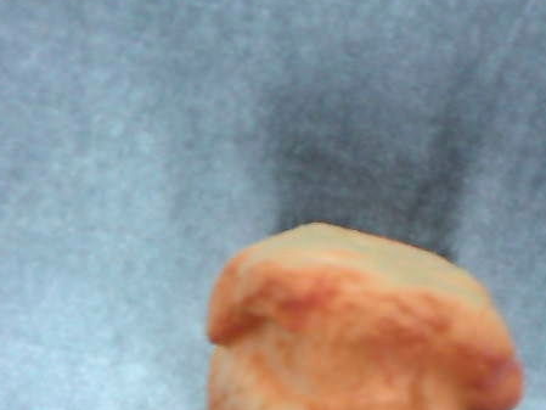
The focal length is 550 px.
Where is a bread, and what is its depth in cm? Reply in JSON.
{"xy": [359, 397], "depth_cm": 7.7}
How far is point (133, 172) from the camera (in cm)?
12.1
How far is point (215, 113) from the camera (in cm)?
11.4
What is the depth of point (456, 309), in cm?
8.1
